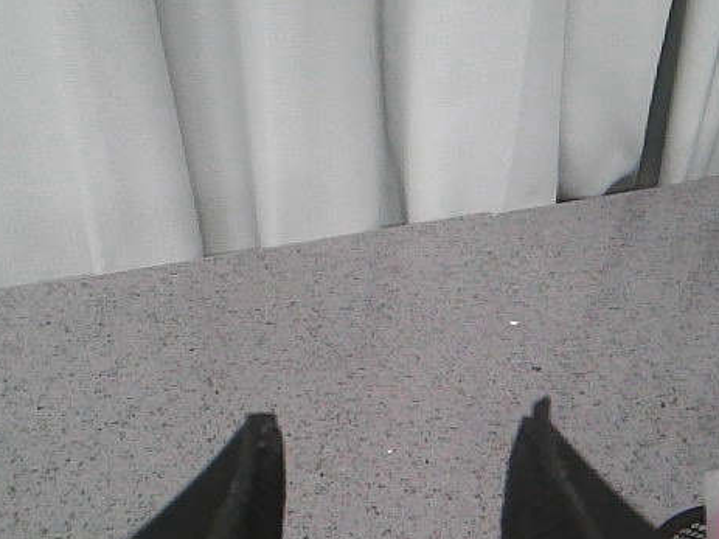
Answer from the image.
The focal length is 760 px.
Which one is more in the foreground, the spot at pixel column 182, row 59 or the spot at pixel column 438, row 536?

The spot at pixel column 438, row 536

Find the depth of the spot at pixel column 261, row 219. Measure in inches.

21.1 inches

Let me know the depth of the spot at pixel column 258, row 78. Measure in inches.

18.3 inches

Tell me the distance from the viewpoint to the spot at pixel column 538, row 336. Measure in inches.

18.9 inches

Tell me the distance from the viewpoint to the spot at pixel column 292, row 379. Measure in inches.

17.5 inches

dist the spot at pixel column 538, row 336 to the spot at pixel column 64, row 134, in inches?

12.1 inches

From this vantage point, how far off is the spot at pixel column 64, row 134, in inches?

17.6 inches

